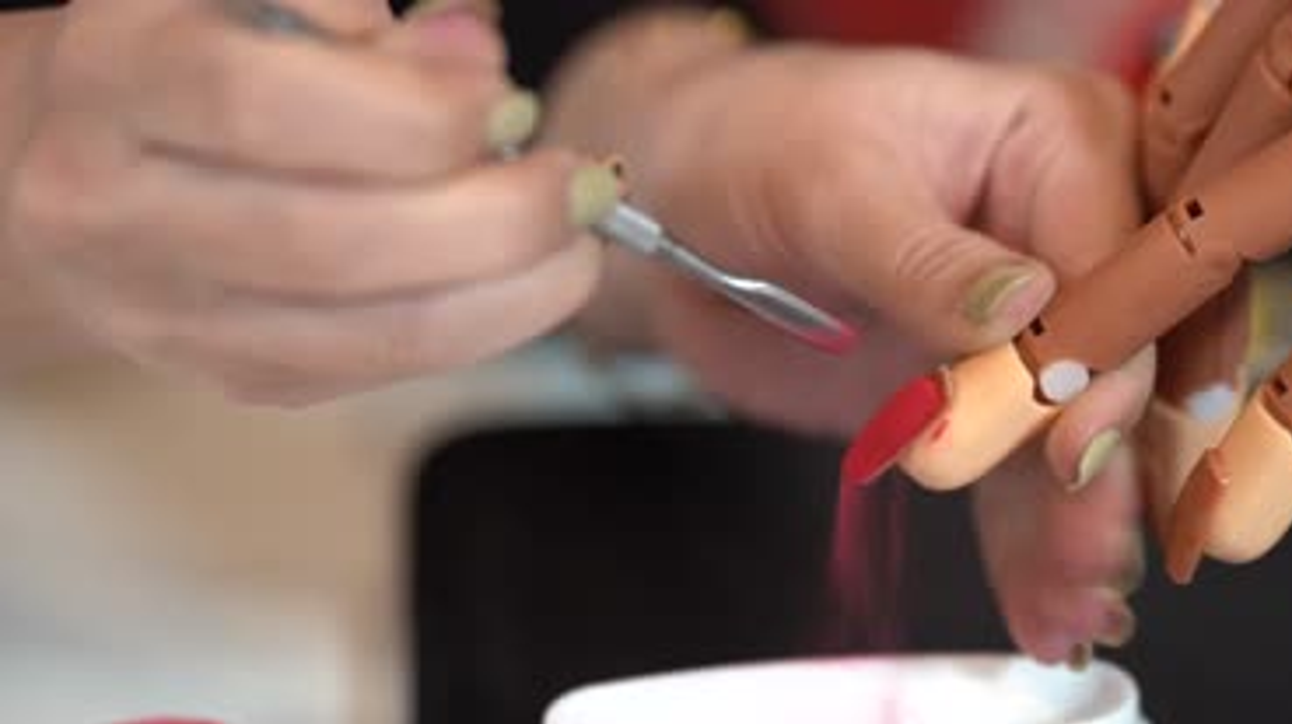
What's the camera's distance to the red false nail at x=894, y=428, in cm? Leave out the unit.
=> 50.8
